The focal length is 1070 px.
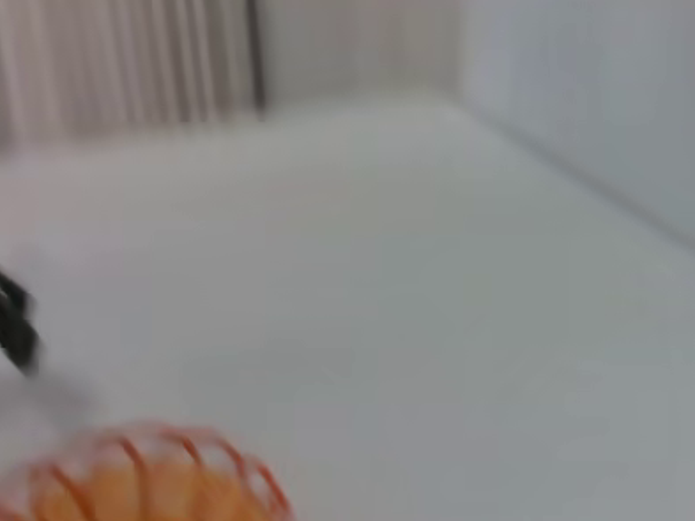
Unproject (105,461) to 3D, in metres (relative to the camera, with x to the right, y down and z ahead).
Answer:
(-0.117, 0.097, 0.518)

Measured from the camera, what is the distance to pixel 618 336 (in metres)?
0.603

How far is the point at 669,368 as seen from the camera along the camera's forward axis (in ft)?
1.882

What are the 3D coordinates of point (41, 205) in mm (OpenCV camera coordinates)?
(-220, -39, 790)

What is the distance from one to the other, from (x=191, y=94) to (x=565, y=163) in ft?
3.303

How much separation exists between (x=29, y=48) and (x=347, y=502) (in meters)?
1.362

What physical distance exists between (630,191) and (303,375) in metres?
0.305

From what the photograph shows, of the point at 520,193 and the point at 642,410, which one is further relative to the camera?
the point at 520,193

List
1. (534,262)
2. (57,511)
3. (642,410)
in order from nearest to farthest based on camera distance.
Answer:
1. (57,511)
2. (642,410)
3. (534,262)

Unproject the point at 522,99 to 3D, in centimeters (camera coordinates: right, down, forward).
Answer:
(14.2, -13.0, 87.1)

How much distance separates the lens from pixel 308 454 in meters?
0.516

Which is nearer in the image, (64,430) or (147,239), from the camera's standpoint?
(64,430)

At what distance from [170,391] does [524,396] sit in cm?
18.7

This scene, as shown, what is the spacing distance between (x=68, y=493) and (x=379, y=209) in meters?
0.378

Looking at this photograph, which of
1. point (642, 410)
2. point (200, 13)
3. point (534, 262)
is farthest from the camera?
point (200, 13)

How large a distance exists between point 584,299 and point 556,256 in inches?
2.19

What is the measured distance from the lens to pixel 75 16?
1.652m

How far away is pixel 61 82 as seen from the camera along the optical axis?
1.710m

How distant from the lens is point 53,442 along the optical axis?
534mm

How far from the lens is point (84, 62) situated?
1.692m

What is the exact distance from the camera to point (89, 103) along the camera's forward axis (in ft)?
5.671

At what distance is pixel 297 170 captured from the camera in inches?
32.92
